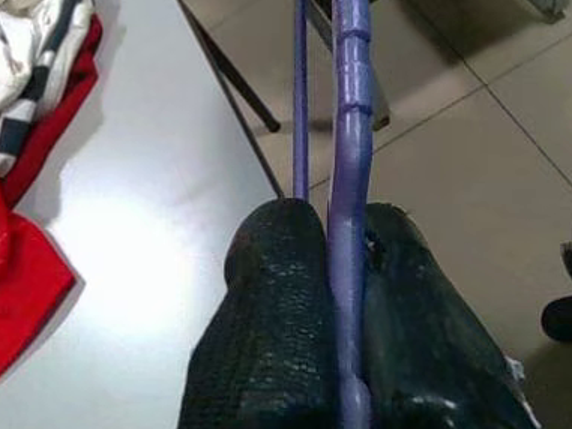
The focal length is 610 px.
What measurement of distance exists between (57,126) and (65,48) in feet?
0.166

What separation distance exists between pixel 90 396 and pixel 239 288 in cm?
24.5

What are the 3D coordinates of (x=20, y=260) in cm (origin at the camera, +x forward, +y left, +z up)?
(33.1, 14.5, -2.5)

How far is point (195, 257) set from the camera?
0.973 ft

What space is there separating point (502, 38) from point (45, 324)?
42.91 inches

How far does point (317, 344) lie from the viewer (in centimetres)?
6.3

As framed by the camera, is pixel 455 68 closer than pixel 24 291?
No

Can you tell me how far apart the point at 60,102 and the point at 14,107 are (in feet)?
0.095

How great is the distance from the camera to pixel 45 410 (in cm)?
29.4

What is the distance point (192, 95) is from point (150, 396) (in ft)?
0.540

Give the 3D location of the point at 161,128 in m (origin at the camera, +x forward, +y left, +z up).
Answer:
(0.344, 0.071, 0.049)

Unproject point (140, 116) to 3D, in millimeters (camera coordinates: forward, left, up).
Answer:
(355, 86, 57)

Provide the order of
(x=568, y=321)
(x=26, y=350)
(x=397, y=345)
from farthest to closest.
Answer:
1. (x=568, y=321)
2. (x=26, y=350)
3. (x=397, y=345)

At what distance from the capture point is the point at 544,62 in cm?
112.6

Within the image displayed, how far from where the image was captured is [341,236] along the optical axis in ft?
0.244

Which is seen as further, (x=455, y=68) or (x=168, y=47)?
(x=455, y=68)

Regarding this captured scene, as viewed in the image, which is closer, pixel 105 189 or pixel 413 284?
pixel 413 284

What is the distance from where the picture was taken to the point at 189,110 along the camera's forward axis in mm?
341

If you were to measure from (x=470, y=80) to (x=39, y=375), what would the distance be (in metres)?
1.032

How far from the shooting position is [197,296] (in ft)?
0.942

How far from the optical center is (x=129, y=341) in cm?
29.1

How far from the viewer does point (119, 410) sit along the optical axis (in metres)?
0.278

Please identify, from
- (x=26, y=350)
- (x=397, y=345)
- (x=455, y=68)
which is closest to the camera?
(x=397, y=345)
